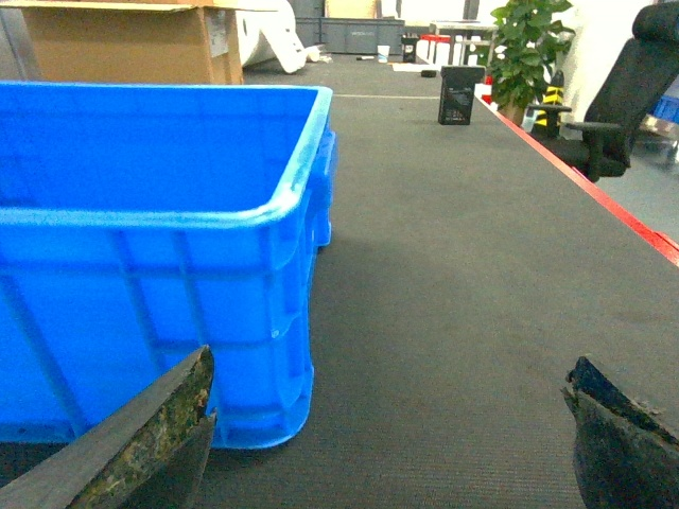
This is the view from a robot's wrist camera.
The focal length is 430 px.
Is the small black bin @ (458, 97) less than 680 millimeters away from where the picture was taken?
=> No.
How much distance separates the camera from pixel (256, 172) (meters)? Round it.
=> About 0.49 meters.
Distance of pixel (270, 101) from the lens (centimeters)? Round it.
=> About 45 centimeters.
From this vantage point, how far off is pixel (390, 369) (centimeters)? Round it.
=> About 34 centimeters.
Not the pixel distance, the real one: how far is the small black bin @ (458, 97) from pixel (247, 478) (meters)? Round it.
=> About 0.99 meters.
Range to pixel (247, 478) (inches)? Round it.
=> About 10 inches.
